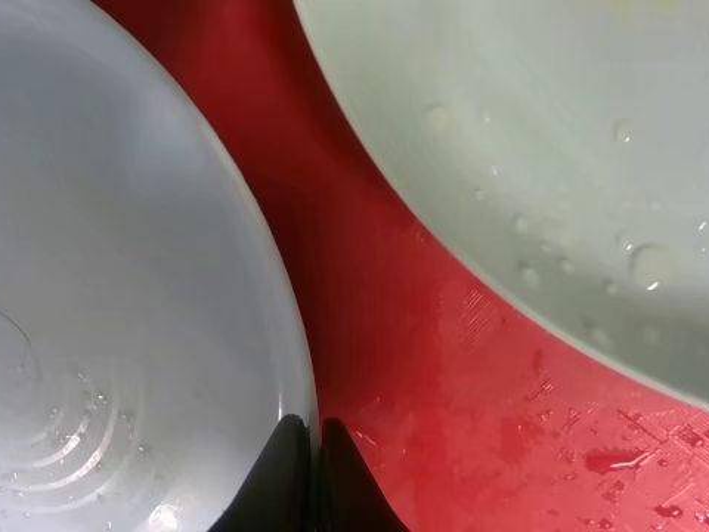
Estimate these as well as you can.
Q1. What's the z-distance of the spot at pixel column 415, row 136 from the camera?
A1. 8.4cm from the camera.

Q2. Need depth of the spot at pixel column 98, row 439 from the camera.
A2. Roughly 11.6cm from the viewpoint.

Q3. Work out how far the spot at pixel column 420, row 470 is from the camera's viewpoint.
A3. Close to 10.8cm.

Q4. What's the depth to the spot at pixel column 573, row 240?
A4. About 8.8cm from the camera.

